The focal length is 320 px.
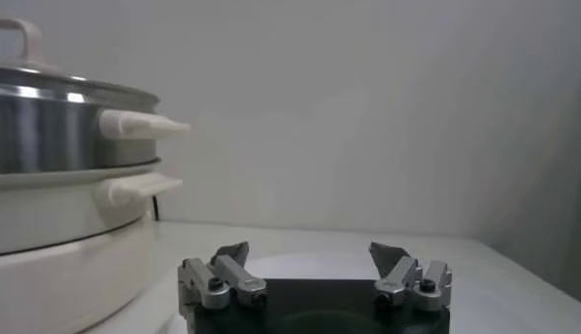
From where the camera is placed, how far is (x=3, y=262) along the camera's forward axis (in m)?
0.23

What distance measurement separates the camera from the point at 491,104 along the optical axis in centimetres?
59.1

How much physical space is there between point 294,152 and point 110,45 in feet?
1.37

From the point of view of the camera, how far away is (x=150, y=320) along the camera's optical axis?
0.31m

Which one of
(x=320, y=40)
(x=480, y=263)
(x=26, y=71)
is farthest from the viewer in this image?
(x=320, y=40)

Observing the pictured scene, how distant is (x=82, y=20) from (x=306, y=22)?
0.44m

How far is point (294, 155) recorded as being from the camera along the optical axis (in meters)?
0.63

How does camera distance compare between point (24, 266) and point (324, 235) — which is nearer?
point (24, 266)

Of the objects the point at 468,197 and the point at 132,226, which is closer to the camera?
the point at 132,226

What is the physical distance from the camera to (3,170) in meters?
0.23

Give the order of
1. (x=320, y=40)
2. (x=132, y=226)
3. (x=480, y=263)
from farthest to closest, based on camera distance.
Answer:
(x=320, y=40)
(x=480, y=263)
(x=132, y=226)

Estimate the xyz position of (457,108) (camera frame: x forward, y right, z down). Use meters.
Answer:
(0.596, 0.315, -0.109)

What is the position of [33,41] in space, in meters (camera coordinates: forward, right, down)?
(0.321, -0.254, -0.124)

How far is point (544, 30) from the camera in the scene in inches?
22.29

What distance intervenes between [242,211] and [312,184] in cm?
15.4

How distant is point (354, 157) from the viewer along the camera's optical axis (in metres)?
0.62

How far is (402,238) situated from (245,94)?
41.3cm

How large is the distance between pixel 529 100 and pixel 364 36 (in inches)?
12.93

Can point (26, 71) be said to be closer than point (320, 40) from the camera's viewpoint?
Yes

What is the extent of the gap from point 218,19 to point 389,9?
12.58 inches

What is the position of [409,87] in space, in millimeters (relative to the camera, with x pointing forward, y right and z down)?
(598, 224, -149)

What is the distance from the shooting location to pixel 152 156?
1.189 ft

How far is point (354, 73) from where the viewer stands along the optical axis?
23.72 inches
